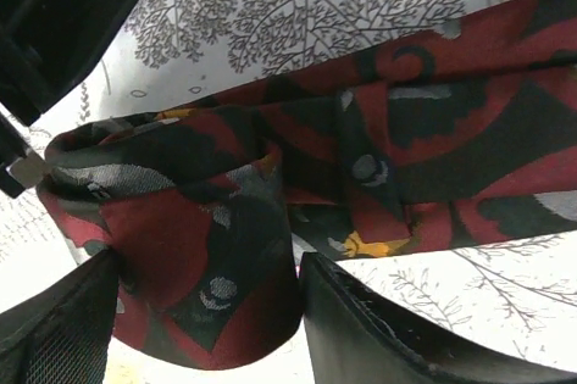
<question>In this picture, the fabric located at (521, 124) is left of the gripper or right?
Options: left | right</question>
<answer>right</answer>
